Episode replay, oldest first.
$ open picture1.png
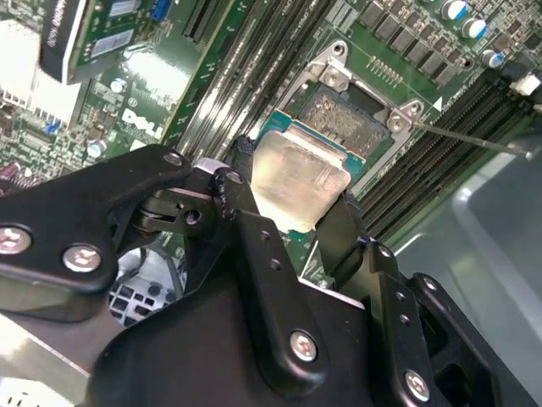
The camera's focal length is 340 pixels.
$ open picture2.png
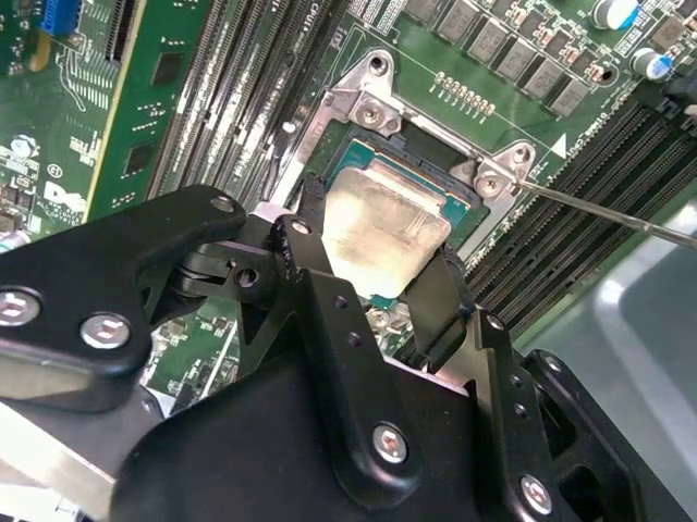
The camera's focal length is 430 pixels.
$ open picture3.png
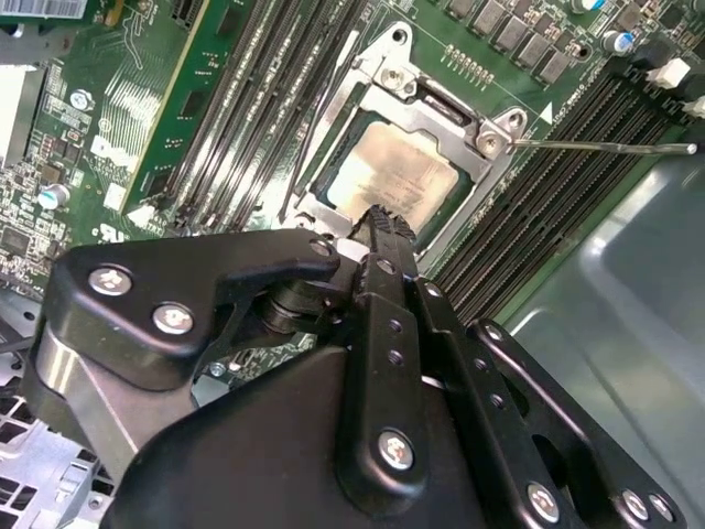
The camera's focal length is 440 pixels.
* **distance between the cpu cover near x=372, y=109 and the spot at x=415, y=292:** 78 millimeters
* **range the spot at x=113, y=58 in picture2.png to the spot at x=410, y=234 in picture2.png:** 103 millimeters
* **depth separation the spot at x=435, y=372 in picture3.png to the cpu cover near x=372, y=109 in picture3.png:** 67 millimeters
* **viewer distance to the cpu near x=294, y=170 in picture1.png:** 140 millimeters
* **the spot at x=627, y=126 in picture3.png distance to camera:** 172 millimeters
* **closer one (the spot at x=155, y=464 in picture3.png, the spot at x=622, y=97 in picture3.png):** the spot at x=155, y=464 in picture3.png
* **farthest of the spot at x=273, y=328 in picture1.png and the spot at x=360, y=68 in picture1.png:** the spot at x=360, y=68 in picture1.png
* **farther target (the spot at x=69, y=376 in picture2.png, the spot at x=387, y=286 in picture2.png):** the spot at x=387, y=286 in picture2.png
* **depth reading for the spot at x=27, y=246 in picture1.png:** 57 millimeters
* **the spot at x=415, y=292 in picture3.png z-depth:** 125 millimeters
